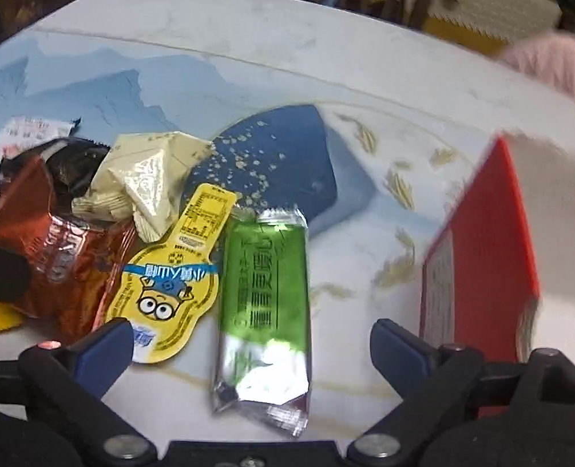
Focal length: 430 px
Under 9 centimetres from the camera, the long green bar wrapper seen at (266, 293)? no
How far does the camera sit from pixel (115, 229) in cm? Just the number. 21.4
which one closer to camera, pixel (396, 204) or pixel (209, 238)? pixel (209, 238)
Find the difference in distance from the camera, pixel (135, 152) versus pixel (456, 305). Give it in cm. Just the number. 3.8
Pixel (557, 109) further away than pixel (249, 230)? yes
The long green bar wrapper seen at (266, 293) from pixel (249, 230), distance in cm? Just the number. 4.1
